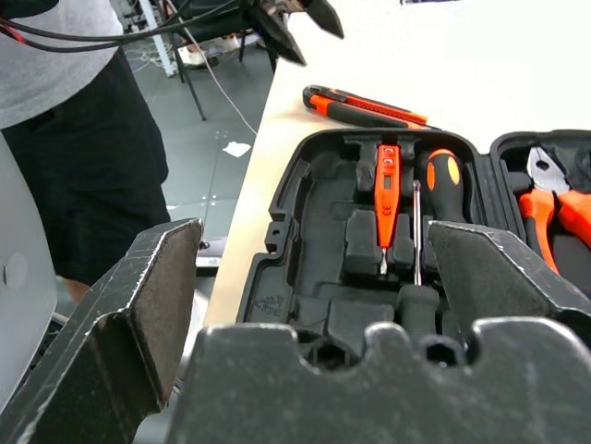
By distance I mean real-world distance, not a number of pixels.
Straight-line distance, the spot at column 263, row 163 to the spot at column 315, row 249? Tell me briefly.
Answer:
Around 122 mm.
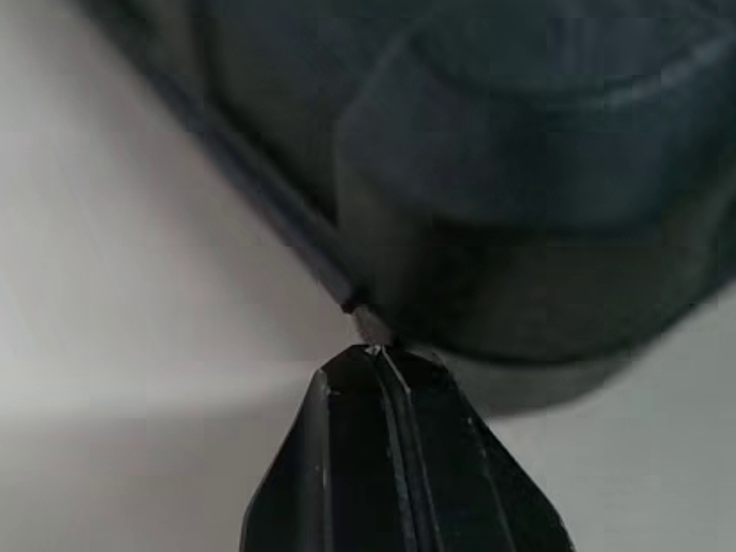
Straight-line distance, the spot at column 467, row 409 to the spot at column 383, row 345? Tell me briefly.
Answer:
Around 13 mm.
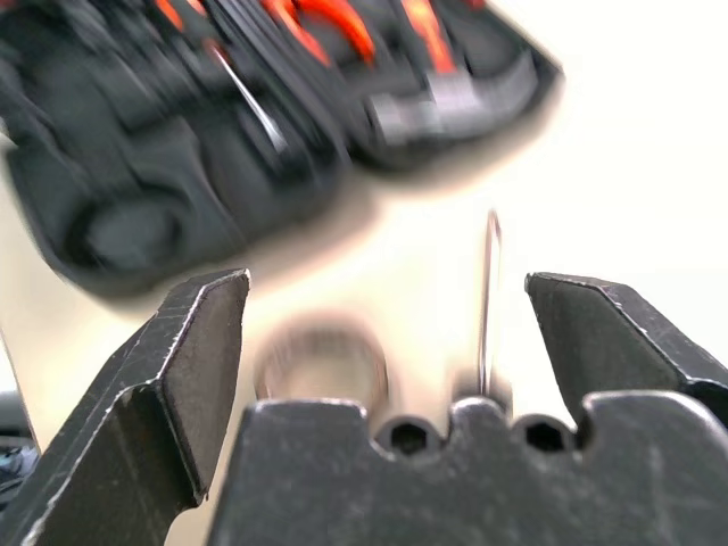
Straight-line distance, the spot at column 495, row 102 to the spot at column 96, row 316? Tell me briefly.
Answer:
Around 221 mm.
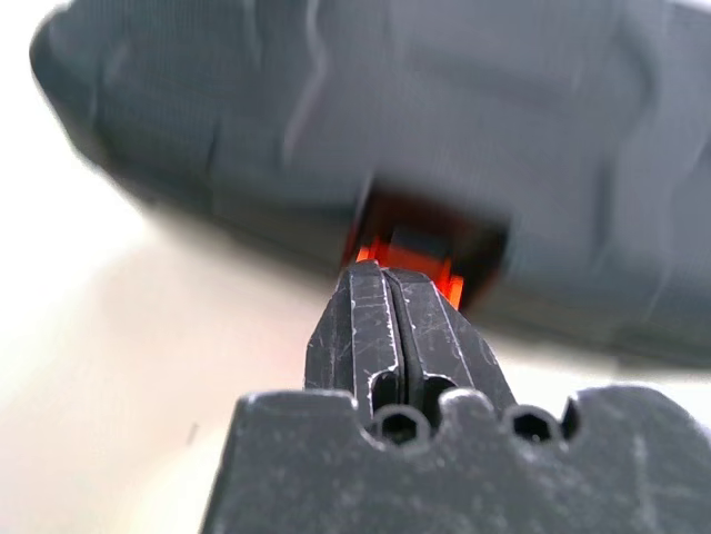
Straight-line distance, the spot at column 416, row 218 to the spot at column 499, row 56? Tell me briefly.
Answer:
Around 56 mm.
